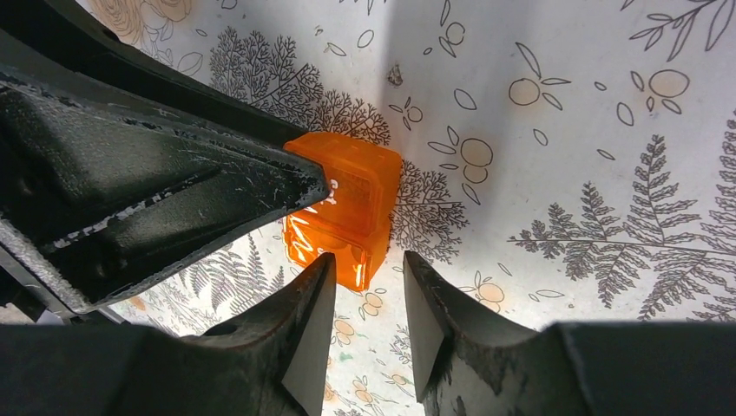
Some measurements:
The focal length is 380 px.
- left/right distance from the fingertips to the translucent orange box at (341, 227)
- Roughly 10 mm left.
